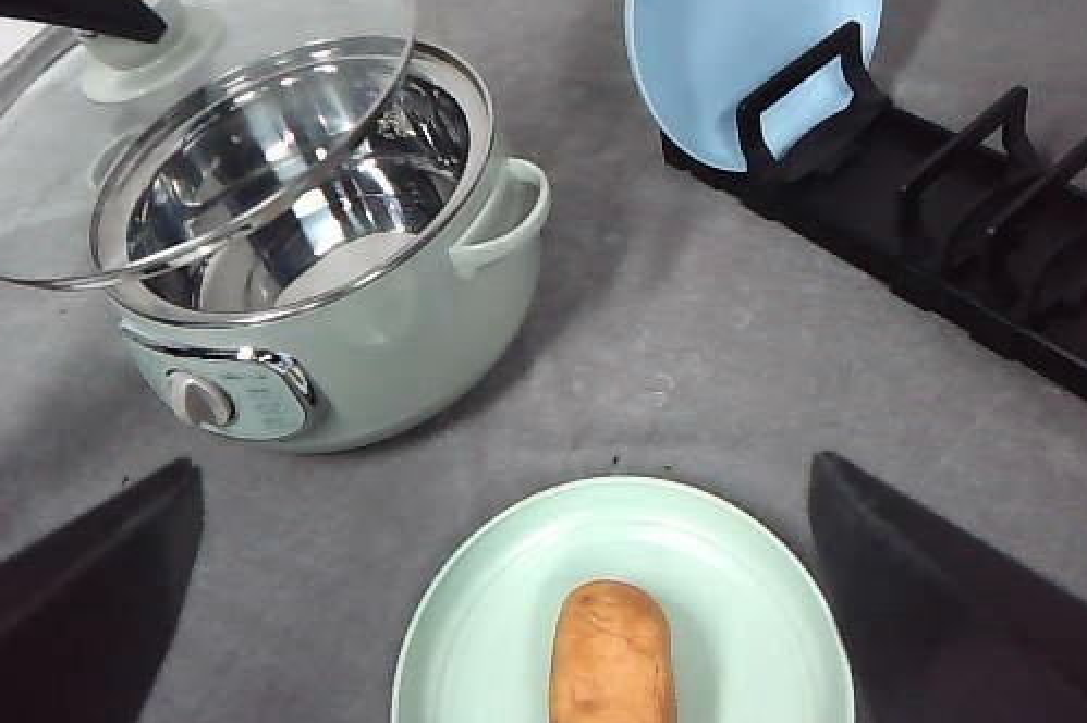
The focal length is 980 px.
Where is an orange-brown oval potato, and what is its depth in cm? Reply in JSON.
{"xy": [613, 676], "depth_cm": 40.4}
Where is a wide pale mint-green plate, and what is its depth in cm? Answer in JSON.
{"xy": [469, 650], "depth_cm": 47.1}
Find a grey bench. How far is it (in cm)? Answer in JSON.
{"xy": [663, 364], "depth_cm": 57.1}
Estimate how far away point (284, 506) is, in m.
0.56
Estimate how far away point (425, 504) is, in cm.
54.3
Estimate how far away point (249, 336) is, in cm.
48.4
